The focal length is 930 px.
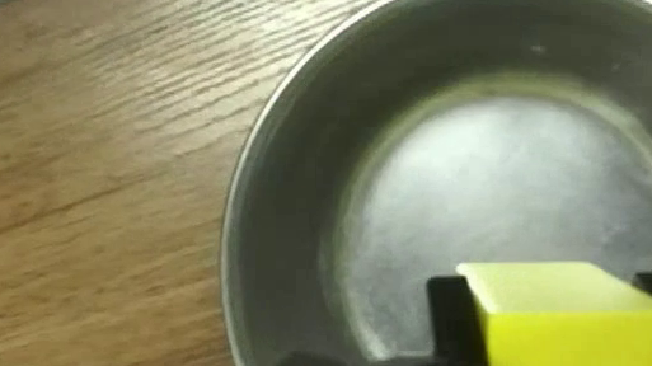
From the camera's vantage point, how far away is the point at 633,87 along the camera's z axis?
0.201 meters

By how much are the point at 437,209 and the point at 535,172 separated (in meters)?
0.026

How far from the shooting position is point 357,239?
0.761 feet

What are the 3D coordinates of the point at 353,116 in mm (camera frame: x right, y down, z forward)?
(7, -15, 213)

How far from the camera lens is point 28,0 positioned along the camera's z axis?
25.4cm

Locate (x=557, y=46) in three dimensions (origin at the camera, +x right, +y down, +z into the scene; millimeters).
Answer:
(50, -30, 200)

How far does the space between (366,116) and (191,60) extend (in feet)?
0.181

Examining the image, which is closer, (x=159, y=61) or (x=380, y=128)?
(x=380, y=128)

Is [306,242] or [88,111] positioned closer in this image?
[306,242]

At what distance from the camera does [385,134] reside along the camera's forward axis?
0.737 ft

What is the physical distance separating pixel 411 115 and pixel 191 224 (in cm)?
6.5

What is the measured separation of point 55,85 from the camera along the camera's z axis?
0.253m

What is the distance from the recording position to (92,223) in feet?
0.824

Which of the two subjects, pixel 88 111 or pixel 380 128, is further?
pixel 88 111

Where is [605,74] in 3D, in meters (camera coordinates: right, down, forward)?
(0.062, -0.024, 0.204)

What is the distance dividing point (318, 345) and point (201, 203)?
0.051 m

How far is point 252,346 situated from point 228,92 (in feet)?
0.237

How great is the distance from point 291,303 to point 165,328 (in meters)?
0.047

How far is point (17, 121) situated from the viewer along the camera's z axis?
25.5 centimetres

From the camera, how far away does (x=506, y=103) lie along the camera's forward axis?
0.226m

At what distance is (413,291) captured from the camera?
23.1cm
